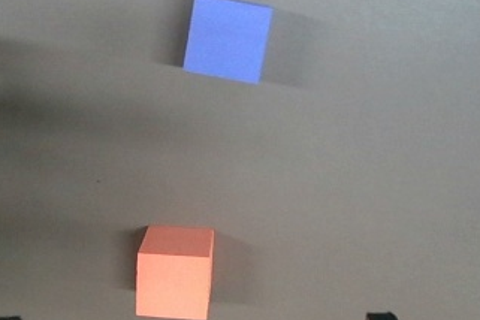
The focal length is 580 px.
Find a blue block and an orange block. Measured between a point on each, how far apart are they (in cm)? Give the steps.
Blue block: at (228, 36), depth ≈ 44.4 cm
Orange block: at (175, 254), depth ≈ 49.5 cm
Gap across the image ≈ 18.5 cm
Depth gap = 49.5 - 44.4 = 5.1 cm
Distance = √(gap across the image² + depth gap²) = √(18.5² + 5.1²) = 19.2 cm
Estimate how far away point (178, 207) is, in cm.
54.2
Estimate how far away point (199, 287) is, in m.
0.496
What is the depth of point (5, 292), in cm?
56.8
